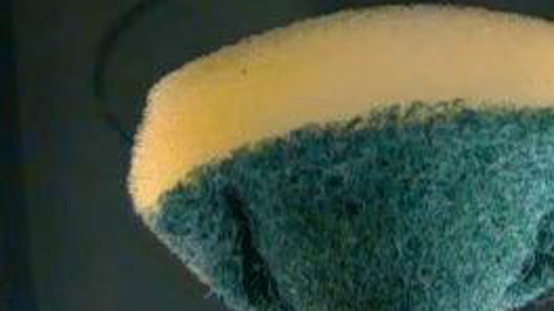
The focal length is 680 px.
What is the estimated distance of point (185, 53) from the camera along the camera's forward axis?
181 mm

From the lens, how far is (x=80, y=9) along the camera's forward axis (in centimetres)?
18.1

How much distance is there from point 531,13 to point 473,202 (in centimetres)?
11.4

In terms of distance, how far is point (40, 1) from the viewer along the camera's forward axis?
0.596 ft

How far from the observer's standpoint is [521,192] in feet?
0.226

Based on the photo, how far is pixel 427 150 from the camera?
2.57 inches

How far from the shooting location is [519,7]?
0.540ft

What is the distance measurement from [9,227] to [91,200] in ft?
0.074

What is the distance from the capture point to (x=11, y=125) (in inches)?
7.52

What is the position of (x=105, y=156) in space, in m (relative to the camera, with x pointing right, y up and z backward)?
(-0.043, 0.000, -0.191)

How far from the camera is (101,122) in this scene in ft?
0.618

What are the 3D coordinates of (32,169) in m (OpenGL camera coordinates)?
(-0.061, -0.003, -0.194)

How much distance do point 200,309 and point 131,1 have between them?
3.34 inches

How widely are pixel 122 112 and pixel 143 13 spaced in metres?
0.026

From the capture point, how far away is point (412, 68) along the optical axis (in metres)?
0.067

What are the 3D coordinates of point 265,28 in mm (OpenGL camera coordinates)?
(-2, 32, -176)
